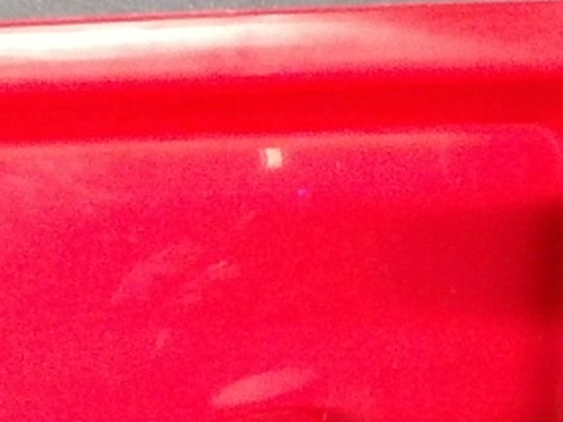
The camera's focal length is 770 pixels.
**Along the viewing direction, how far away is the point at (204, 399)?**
19.1 cm

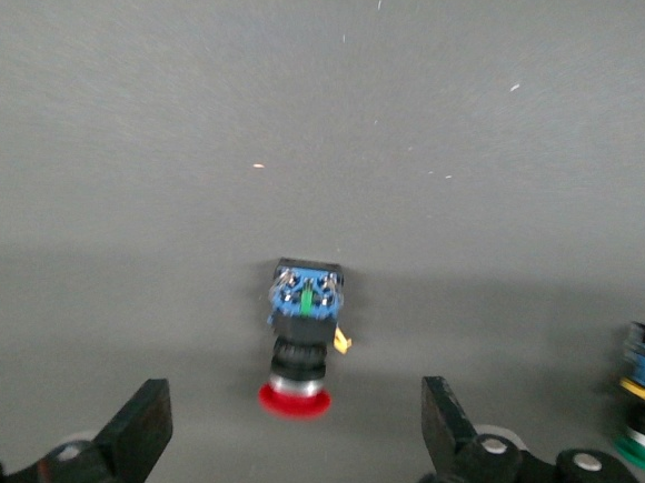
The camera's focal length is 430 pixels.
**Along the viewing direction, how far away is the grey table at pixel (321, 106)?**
22.5 cm

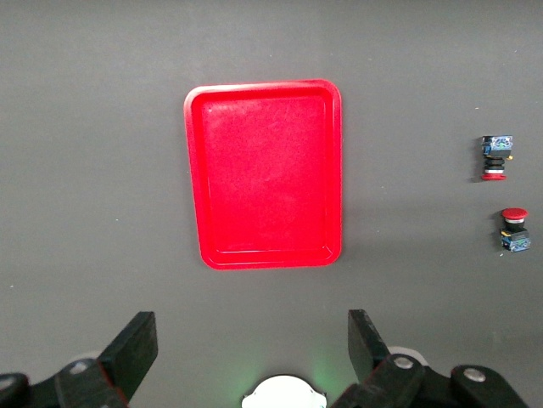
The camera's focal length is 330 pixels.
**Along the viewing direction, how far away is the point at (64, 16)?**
54.3 cm

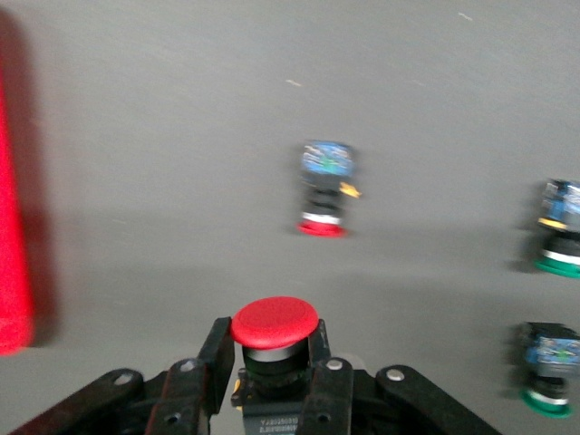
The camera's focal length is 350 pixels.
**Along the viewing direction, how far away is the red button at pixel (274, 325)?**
14.8 cm

